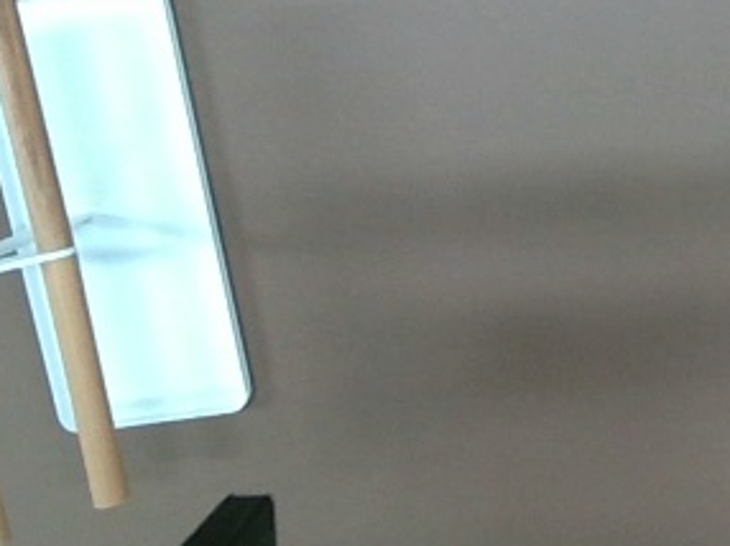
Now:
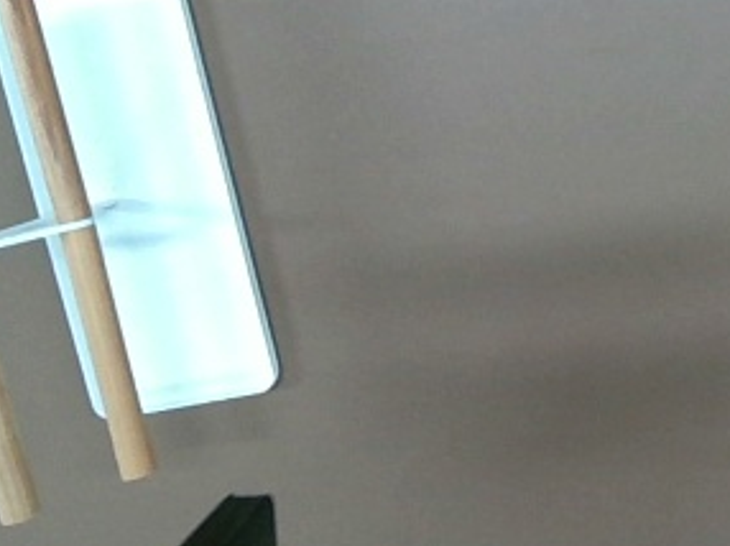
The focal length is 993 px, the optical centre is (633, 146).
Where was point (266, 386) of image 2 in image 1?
[239, 405]
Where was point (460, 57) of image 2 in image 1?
[450, 89]
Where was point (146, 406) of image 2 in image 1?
[119, 428]
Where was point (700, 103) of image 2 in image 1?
[686, 146]
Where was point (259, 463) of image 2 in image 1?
[229, 479]
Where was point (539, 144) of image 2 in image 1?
[525, 178]
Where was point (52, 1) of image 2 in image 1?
[33, 11]
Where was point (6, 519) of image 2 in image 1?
out of view
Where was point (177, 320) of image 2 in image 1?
[151, 336]
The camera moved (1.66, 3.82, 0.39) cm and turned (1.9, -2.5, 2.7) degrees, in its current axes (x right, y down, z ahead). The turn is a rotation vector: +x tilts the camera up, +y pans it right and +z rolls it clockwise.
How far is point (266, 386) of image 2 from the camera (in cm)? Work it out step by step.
Match in image 1: (239, 405)
Lens distortion: small
Without the rotation = (239, 405) rotated by (-1.9, 2.5, -2.7) degrees = (298, 453)
Parallax in y = 453 − 386 = 67 px
Pixels from centre = 453 − 146 = 307 px
Depth = (focal length × move down − pixels from centre × move ahead) ÷ parallax = (993 × 3.82 − 307 × 0.39) ÷ 67 = (3793.26 − 119.73) ÷ 67 = 3673.53 ÷ 67 = 54.8 cm
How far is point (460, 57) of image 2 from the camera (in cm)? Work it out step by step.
Match in image 1: (450, 89)
Lens distortion: small
Without the rotation = (450, 89) rotated by (-1.9, 2.5, -2.7) degrees = (493, 130)
Parallax in y = 130 − 57 = 73 px
Pixels from centre = 130 − 146 = -16 px
Depth = (focal length × move down − pixels from centre × move ahead) ÷ parallax = (993 × 3.82 − (-16) × 0.39) ÷ 73 = (3793.26 − (-6.24)) ÷ 73 = 3799.5 ÷ 73 = 52.0 cm
